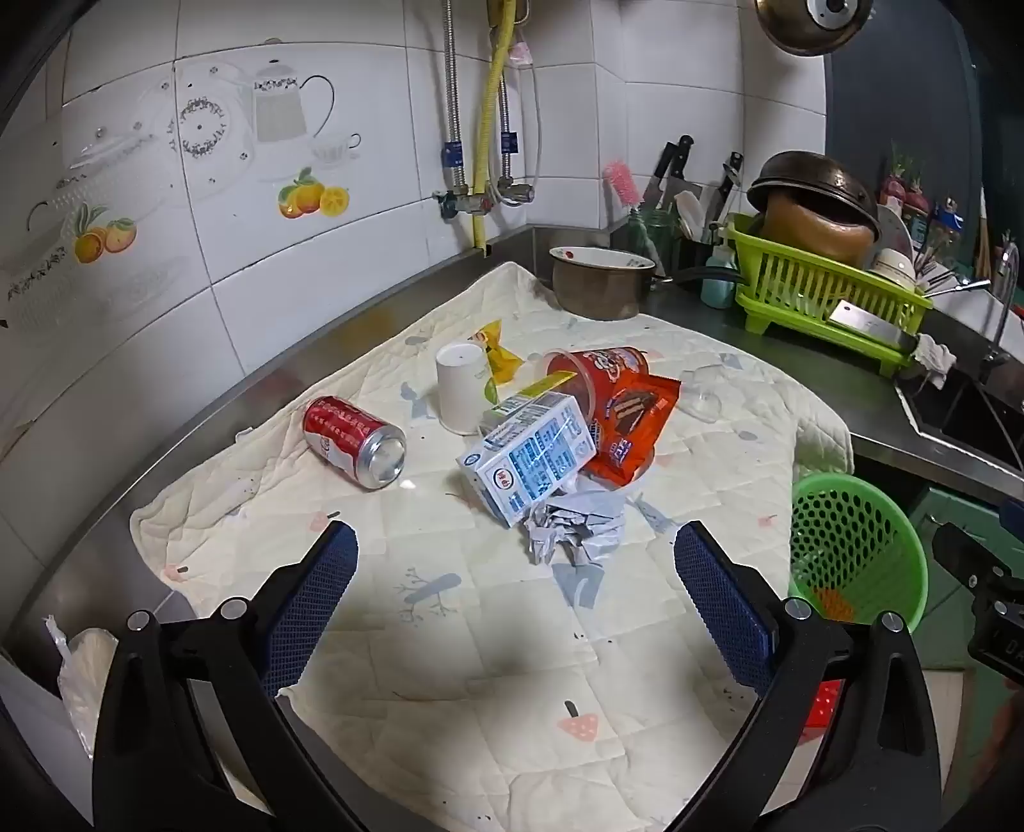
### The white cup at (464, 371) — how wide is it in reality? (in inches)
around 2.3 inches

### What's the z-distance of the quilted cloth from the camera? (in inches)
around 8.6 inches

### Give me the depth of the metal pot at (602, 284). (in inches)
around 23.3 inches

### For the log: distance between the metal pot at (602, 284) and the white cup at (464, 371)? (in inches)
around 12.7 inches

